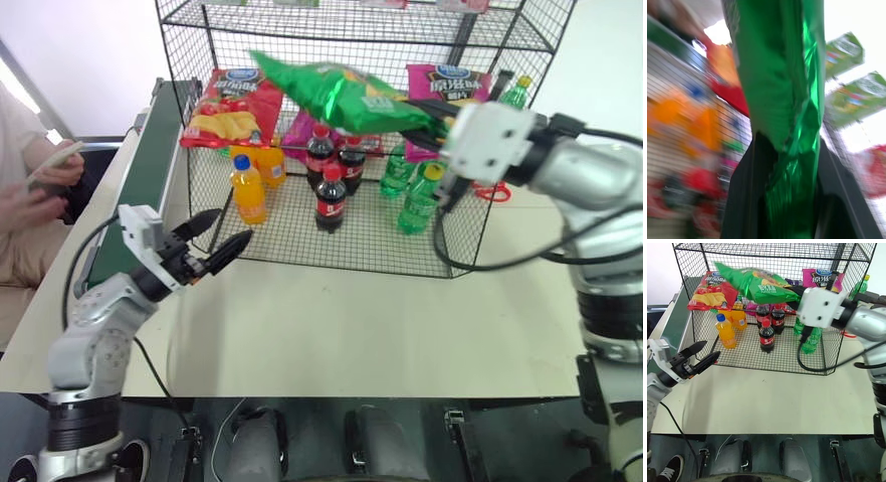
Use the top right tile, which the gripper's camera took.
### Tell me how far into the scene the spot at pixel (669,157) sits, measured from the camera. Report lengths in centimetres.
42.6

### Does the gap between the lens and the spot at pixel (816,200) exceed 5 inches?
no

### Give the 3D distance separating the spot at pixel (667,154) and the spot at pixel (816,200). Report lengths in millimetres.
436

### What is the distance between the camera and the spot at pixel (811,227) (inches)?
2.5

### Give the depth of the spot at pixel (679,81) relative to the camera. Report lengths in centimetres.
63.3

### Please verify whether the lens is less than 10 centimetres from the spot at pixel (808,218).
yes

